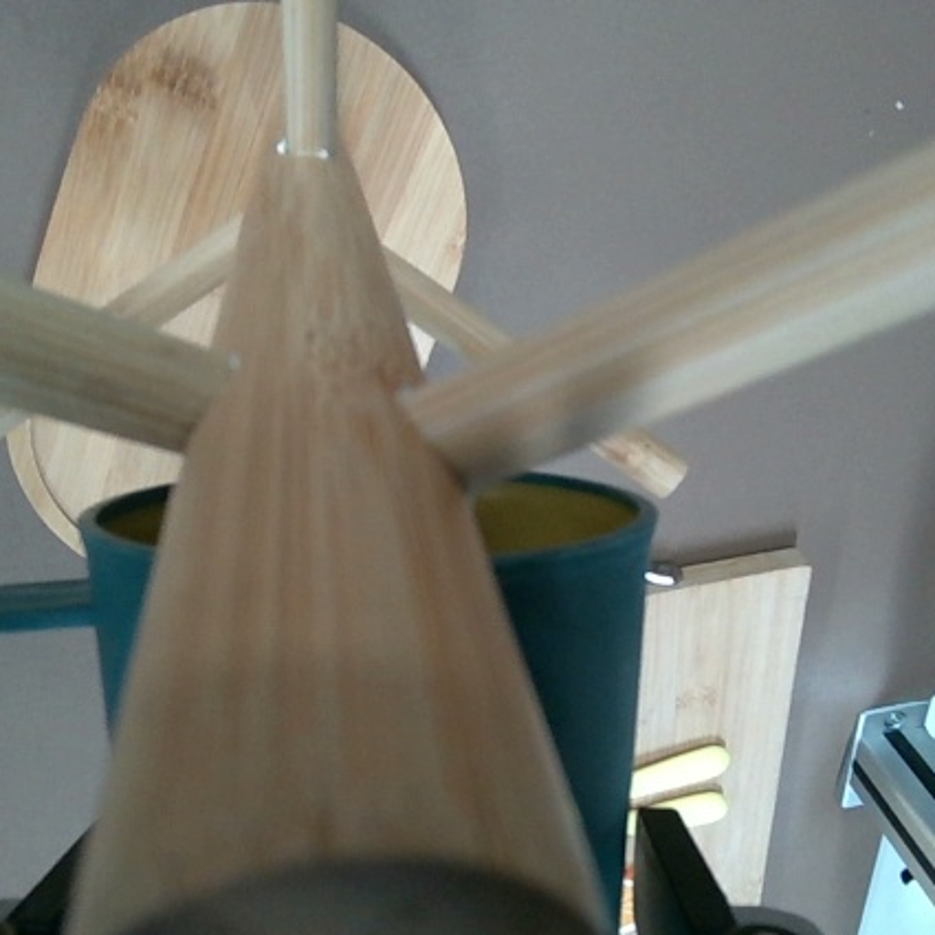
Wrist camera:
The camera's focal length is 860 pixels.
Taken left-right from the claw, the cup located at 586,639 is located 28 mm right.
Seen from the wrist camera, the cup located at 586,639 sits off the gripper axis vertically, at 54 mm up.
